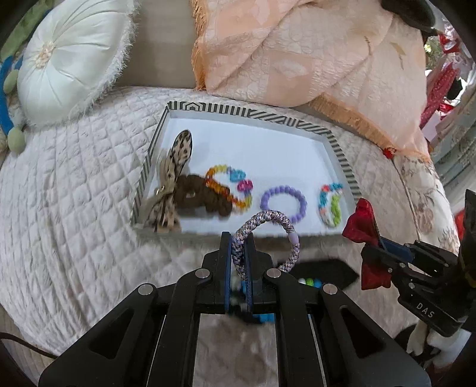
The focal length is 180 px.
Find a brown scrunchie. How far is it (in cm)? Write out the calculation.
Pixel: (202, 198)
Edge pixels: (174, 189), (229, 199)
Size in the image = √((229 - 174)² + (199 - 189)²) = 56 px
Actual size ≈ 6.6 cm
Depth = focal length × actual size / size in the image = 180 × 6.6 / 56 = 21.2 cm
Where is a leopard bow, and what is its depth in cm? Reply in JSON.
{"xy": [175, 167], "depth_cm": 21.3}
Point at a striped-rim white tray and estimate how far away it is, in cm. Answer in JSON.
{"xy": [338, 149], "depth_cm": 31.6}
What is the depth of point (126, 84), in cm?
37.6
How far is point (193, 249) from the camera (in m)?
0.20
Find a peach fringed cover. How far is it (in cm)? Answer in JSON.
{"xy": [297, 51], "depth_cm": 28.9}
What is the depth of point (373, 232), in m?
0.14
